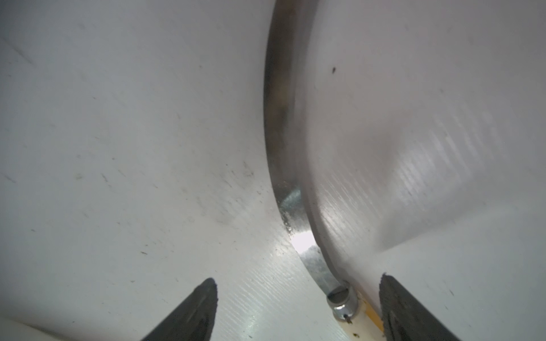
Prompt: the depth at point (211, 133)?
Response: Its depth is about 91 mm.

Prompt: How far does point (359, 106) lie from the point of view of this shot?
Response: The depth is 75 mm.

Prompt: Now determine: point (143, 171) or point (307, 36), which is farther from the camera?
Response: Point (143, 171) is farther.

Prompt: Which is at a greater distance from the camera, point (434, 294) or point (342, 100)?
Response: Point (434, 294), I'd say.

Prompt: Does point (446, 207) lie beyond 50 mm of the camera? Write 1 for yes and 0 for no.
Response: 1

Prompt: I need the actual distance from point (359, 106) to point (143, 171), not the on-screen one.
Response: It comes to 115 mm.

